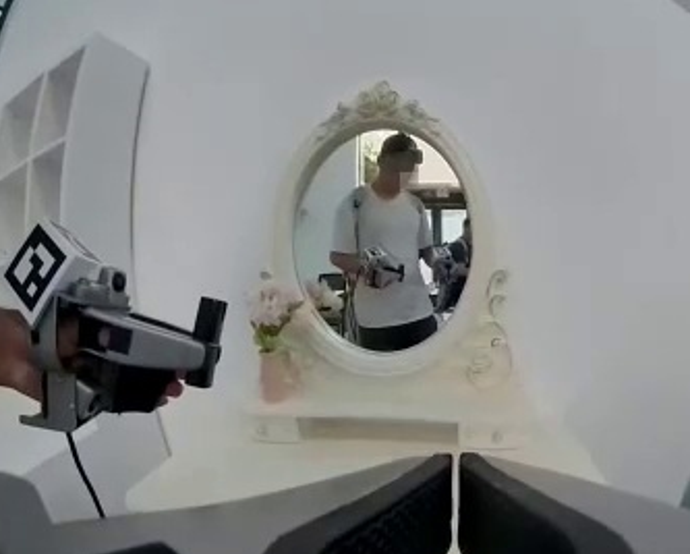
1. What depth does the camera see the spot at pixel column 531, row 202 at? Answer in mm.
Depth: 634 mm.
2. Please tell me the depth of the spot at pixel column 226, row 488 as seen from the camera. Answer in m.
Looks like 0.572 m.
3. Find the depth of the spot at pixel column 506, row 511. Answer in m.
0.063 m or so.
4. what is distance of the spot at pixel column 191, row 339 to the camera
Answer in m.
0.261 m.
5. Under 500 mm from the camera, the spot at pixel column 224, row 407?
nope
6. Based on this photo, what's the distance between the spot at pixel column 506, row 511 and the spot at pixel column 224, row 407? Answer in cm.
approx 104.6 cm
